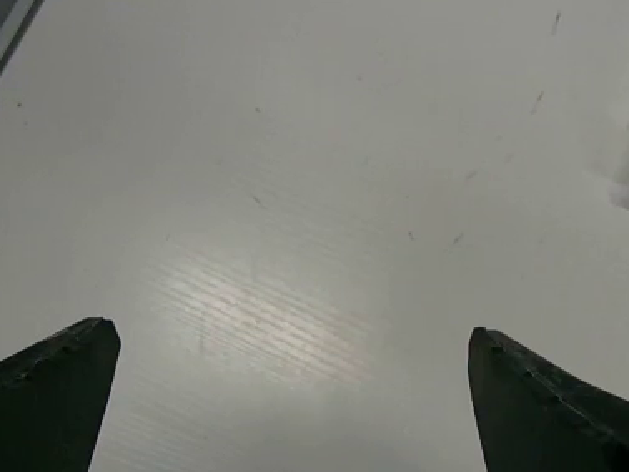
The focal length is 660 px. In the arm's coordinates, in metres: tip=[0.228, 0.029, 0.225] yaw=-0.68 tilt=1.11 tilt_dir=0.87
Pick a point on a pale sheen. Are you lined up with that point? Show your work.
Pale sheen: at (265, 336)
Going straight down, the gripper lands at: (282, 385)
Gap right in the image: about -0.010 m
Gap up in the image: about 0.027 m
Image right, in the arm's axes = (cos(yaw), sin(yaw)) = (cos(-0.68), sin(-0.68)) = (0.778, -0.629)
Image up, in the arm's axes = (-sin(yaw), cos(yaw)) = (0.629, 0.778)
Move = gap right * image right + gap up * image up = -0.010 * (0.778, -0.629) + 0.027 * (0.629, 0.778) = (0.009, 0.027) m
Target = tip + move = (0.228, 0.029) + (0.009, 0.027) = (0.237, 0.056) m
Length of the move = sqrt(0.009^2 + 0.027^2) = 0.028 m
Lined up (within 0.02 m)? 0.028 >= 0.02, so no
